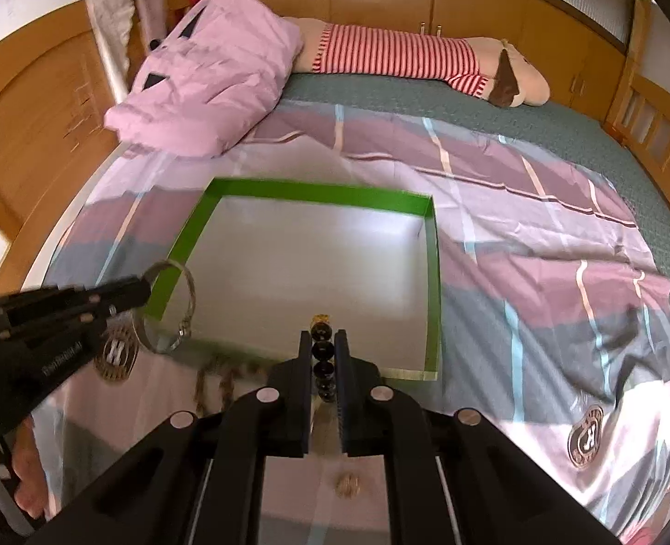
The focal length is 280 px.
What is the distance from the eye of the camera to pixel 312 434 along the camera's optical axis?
236 millimetres

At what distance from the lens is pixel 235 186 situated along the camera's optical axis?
33.4cm

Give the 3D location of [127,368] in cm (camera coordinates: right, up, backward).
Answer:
(-24.8, -11.7, -25.9)

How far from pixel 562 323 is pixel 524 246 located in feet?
0.411

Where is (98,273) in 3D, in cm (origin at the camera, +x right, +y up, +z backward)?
(-36.7, -0.4, -33.0)

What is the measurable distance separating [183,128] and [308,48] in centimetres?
51.2

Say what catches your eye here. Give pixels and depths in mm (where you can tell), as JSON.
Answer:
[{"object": "bangle", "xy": [188, 285]}, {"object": "striped plush toy", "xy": [402, 55], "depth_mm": 665}, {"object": "brown bead string", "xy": [218, 377]}, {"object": "black bead bracelet", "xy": [322, 352]}]

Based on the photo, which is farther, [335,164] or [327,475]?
[335,164]

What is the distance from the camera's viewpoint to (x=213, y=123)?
43.6 centimetres

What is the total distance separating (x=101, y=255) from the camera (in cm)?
35.0

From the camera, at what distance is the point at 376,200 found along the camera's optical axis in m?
0.324

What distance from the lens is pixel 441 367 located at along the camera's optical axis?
0.885 ft

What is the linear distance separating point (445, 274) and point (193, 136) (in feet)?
1.550

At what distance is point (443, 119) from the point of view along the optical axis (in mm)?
551

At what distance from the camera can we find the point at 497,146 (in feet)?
1.602

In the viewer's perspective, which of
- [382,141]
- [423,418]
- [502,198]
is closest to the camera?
[423,418]

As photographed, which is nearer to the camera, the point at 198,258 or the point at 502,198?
the point at 198,258

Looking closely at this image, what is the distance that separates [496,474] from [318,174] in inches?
17.38
